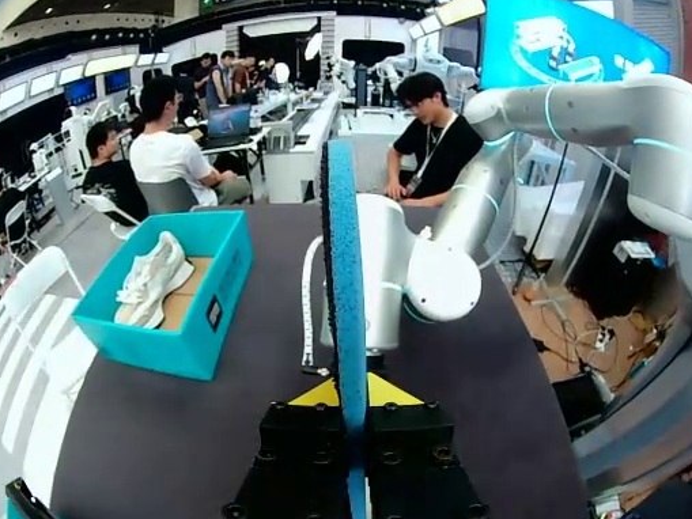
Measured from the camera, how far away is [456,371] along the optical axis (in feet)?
1.55

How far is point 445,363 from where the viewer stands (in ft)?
1.60

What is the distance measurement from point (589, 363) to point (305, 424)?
1951mm

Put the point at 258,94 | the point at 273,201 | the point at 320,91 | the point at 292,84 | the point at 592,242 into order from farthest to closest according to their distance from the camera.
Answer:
1. the point at 292,84
2. the point at 320,91
3. the point at 258,94
4. the point at 273,201
5. the point at 592,242

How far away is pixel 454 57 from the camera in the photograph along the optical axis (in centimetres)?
439.1

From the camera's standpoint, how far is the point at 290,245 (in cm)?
77.9

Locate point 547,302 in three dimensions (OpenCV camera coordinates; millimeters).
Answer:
(1379, 290, 1611)

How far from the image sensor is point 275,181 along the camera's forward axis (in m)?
2.48

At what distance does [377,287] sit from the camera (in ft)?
1.05

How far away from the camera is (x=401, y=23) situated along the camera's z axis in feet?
15.80

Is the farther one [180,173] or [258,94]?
[258,94]

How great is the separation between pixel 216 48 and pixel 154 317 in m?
7.01

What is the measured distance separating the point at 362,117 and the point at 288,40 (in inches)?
203.78

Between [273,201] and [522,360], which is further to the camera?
[273,201]

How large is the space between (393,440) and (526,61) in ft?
5.26

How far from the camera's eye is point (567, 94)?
26.1 centimetres

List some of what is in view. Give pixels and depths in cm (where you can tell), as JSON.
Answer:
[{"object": "shoe", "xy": [151, 280], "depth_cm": 51.4}, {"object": "insole", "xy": [340, 273]}]

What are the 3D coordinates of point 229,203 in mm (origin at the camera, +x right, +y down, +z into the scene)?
(-729, -352, 1665)
